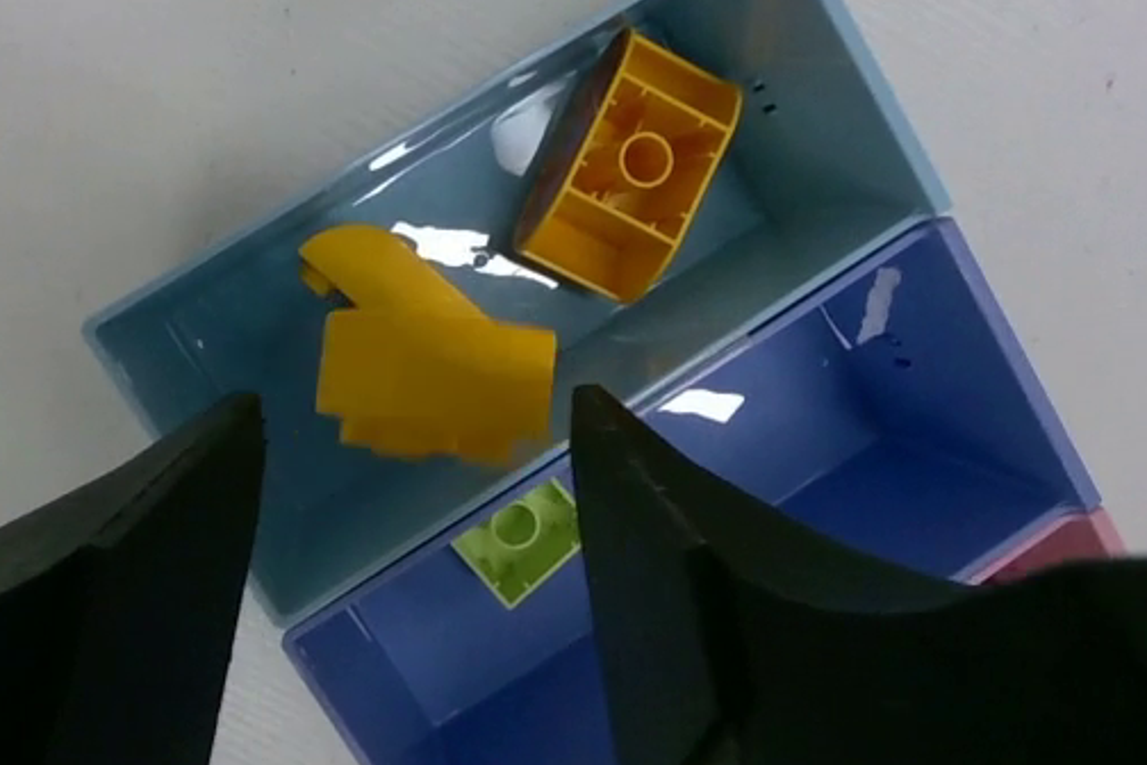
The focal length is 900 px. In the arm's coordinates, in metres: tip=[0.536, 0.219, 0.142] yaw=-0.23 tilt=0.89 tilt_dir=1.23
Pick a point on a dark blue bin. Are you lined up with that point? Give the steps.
Dark blue bin: pixel (886, 410)
Going straight down, the gripper lands at: (383, 363)
Error right in the image: about 0.142 m
Error up in the image: about -0.016 m
Image right, in the arm's axes = (cos(yaw), sin(yaw)) = (cos(-0.23), sin(-0.23)) = (0.974, -0.228)
Image up, in the arm's axes = (-sin(yaw), cos(yaw)) = (0.228, 0.974)
Move = error right * image right + error up * image up = 0.142 * (0.974, -0.228) + (-0.016) * (0.228, 0.974) = (0.135, -0.048) m
New position = tip + move = (0.536, 0.219) + (0.135, -0.048) = (0.671, 0.171) m
Length of the move = sqrt(0.135^2 + (-0.048)^2) = 0.143 m
Lined up (within 0.02 m)? 0.143 >= 0.02, so no
